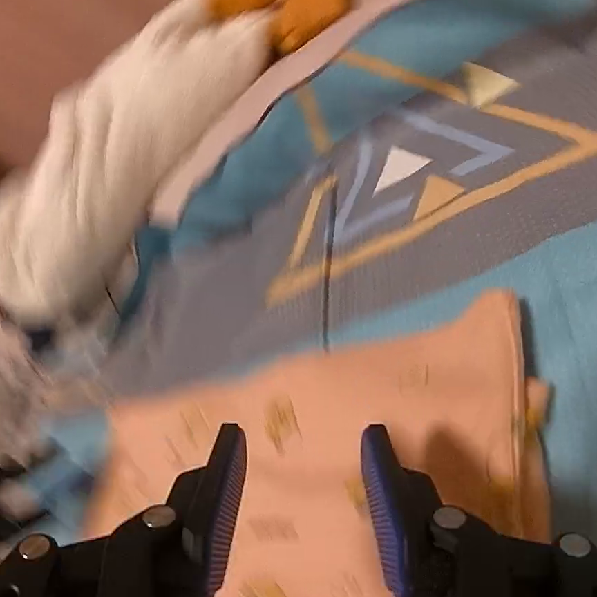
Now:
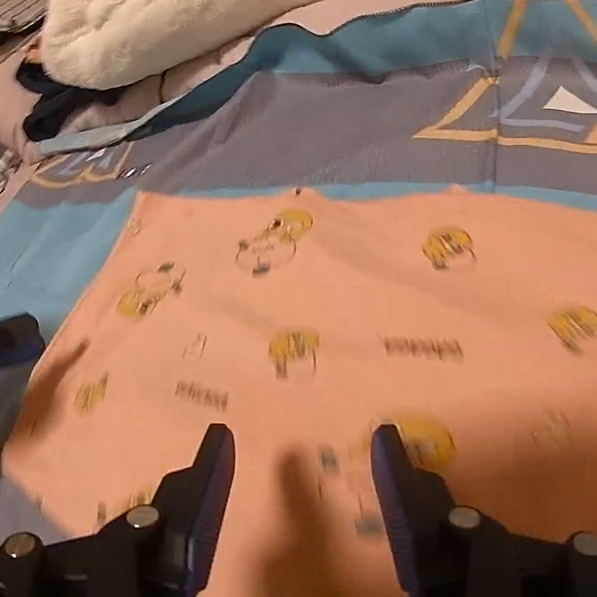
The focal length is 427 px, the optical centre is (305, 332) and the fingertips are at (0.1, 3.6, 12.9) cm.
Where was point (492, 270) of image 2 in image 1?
[316, 447]
